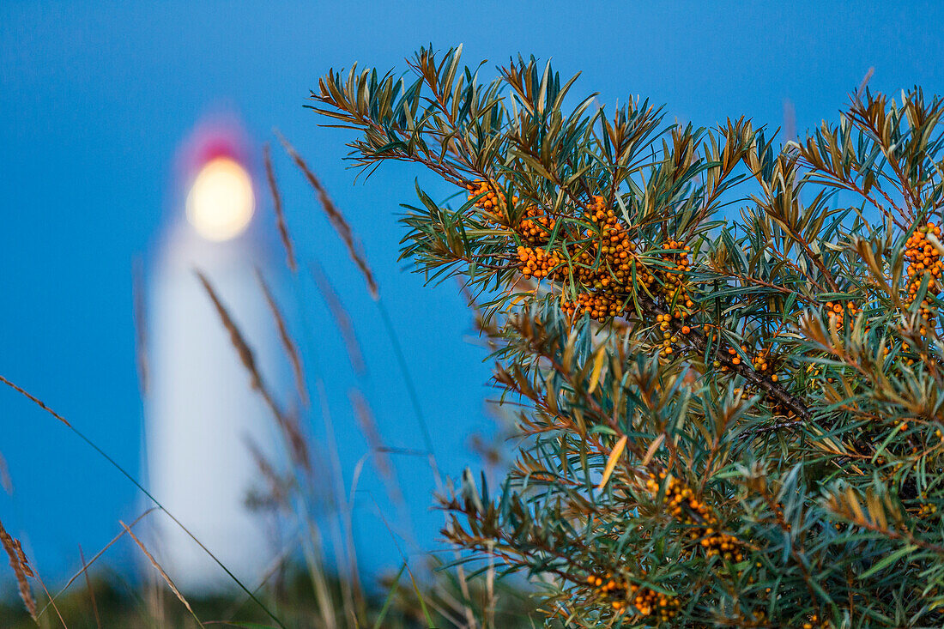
Prompt: Tell me the distance from the viewpoint to the berry cluster @ 605,264. In cm, please. Digits only.
Response: 59.2

